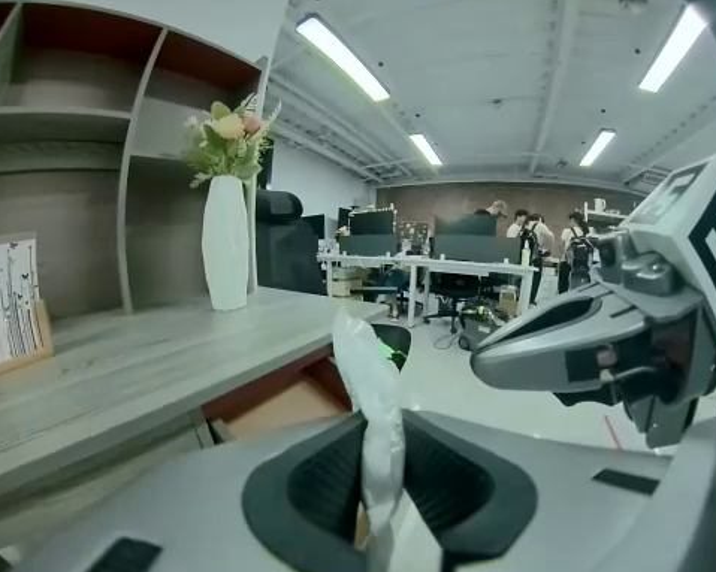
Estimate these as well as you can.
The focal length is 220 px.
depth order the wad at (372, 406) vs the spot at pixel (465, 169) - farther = The spot at pixel (465, 169)
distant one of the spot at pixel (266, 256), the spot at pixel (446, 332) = The spot at pixel (446, 332)
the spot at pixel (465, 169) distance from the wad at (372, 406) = 527.9 centimeters
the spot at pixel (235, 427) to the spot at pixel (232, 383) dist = 13.5 centimeters
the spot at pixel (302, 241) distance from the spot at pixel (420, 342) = 152.3 centimeters
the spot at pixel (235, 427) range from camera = 23.0 centimeters
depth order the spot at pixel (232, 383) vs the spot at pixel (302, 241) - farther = The spot at pixel (302, 241)
